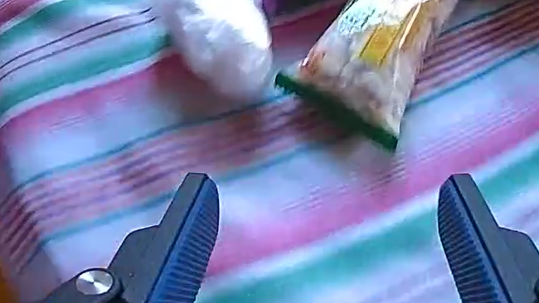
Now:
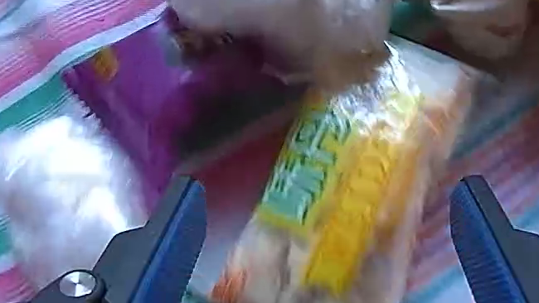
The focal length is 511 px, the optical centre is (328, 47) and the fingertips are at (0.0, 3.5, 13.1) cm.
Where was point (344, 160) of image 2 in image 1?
[385, 4]
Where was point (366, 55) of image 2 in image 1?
out of view
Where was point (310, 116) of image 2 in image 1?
out of view
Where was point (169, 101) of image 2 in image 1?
out of view
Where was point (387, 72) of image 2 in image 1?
out of view
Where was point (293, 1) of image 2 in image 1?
out of view
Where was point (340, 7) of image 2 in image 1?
out of view
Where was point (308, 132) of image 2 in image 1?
out of view
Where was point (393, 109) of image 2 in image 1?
out of view
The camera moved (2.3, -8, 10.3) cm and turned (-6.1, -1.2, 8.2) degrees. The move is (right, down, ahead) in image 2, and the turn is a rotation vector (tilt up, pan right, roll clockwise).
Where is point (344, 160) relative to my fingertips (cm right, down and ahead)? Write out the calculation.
In image 1: (385, 4)
Lens distortion: small
With the camera's turn undone = (385, 4) rotated by (6.1, 1.2, -8.2) degrees = (386, -60)
Parallax in y = -60 − 160 = -220 px
Pixels from centre = -60 − 47 = -107 px
Depth = (focal length × move down − pixels from centre × move ahead) / parallax = (511 × (-8) − (-107) × 10.3) / (-220) = (-4088 − (-1102.1)) / (-220) = -2985.9 / (-220) = 13.6 cm
Right of the camera = (x − centre x) × depth / focal length = (344 − 328) × 13.6 / 511 = 0.4 cm
Down from the camera = (y − centre y) × depth / focal length = (160 − 47) × 13.6 / 511 = 3.0 cm
Offset = (right, down, depth) − fingertips = (0.4, 3.0, 13.6) − (0.0, 3.5, 13.1) = (0.4, -0.5, 0.5) cm
Between the fingers? maybe
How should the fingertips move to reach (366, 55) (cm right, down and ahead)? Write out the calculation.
In image 1: out of view, so can't triangulate
Depth ≈ 15.1 cm
Right of the camera = (x − centre x) × depth / focal length = (366 − 328) × 15.1 / 511 = 1.1 cm
Down from the camera = (y − centre y) × depth / focal length = (55 − 47) × 15.1 / 511 = 0.2 cm
Offset = (right, down, depth) − fingertips = (1.1, 0.2, 15.1) − (0.0, 3.5, 13.1) = (1.1, -3.3, 2.0) cm
Between the fingers? no
